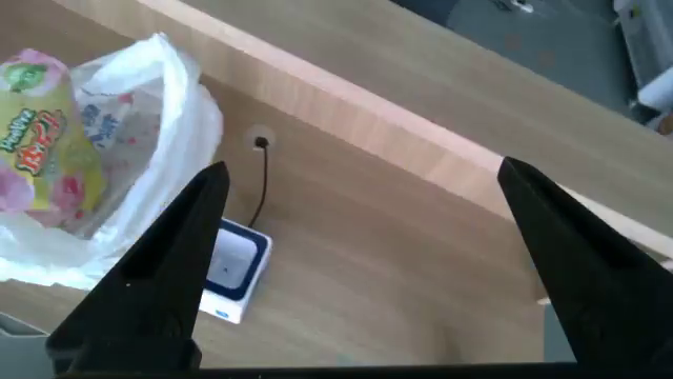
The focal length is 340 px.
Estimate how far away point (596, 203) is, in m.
0.389
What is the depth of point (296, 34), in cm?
38.3
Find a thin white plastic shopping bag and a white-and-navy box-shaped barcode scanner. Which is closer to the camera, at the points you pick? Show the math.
Thin white plastic shopping bag: at (150, 112), depth ≈ 56.6 cm
White-and-navy box-shaped barcode scanner: at (242, 252), depth ≈ 44.5 cm
Depths: 44.5 < 56.6
Closer: white-and-navy box-shaped barcode scanner
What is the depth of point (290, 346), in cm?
46.5
